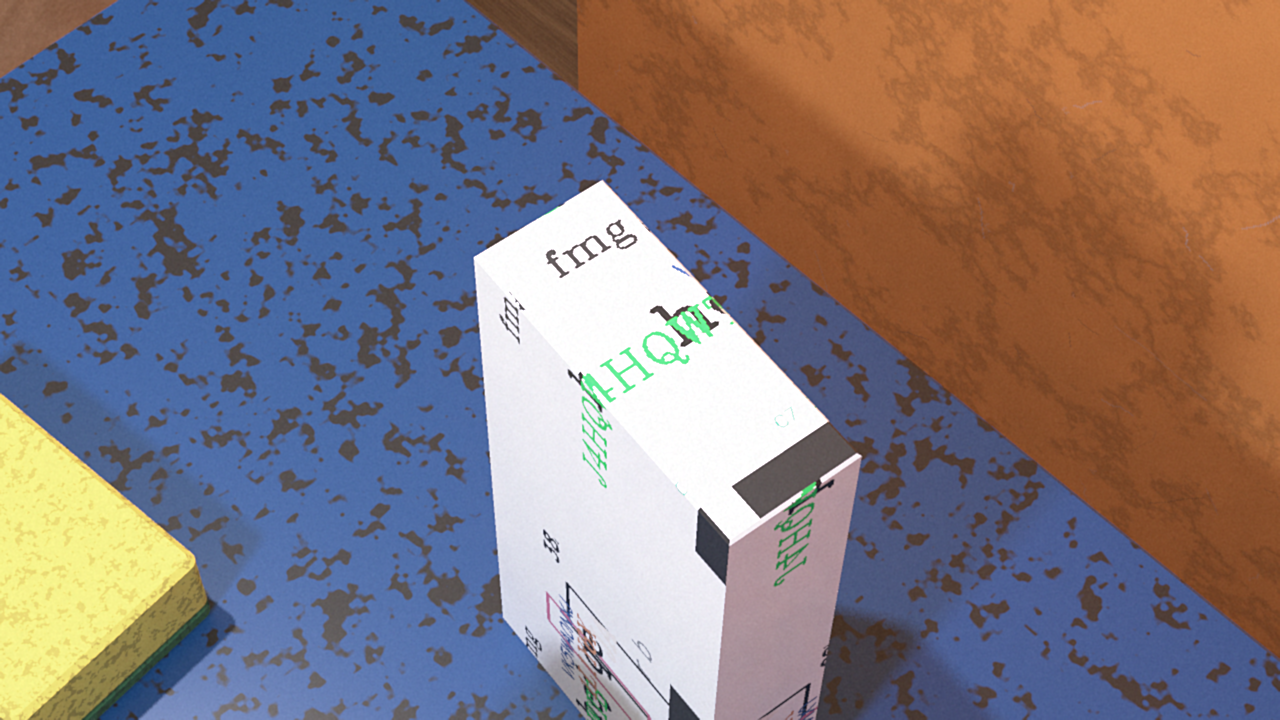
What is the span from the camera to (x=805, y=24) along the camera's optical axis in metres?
0.954

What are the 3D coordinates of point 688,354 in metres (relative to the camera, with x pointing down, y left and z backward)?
(-0.001, -0.011, -0.533)

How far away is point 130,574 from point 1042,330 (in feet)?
1.403

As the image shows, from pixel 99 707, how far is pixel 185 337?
130mm

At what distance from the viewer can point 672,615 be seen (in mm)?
566

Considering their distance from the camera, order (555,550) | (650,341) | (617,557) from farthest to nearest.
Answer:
(555,550)
(617,557)
(650,341)

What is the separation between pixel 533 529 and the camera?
62.6 cm

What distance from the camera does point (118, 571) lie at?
2.204 feet

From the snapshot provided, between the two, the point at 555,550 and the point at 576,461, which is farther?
the point at 555,550

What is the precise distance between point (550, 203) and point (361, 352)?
0.272 feet

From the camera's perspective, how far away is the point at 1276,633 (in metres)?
0.970

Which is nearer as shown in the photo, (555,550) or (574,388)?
(574,388)

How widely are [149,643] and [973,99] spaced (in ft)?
1.271

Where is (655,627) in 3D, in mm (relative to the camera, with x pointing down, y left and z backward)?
(65, -4, -582)

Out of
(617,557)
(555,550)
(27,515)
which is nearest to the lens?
(617,557)

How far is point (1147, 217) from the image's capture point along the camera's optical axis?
2.830 feet

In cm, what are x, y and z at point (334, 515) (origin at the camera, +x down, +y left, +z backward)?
(4.7, 9.2, -72.0)

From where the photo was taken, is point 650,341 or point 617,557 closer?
point 650,341

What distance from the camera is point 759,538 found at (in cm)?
51.6

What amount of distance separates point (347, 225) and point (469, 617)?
149 millimetres

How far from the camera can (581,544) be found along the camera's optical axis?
23.51 inches

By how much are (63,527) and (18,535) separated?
0.042ft

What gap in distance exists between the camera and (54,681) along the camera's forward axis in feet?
2.143
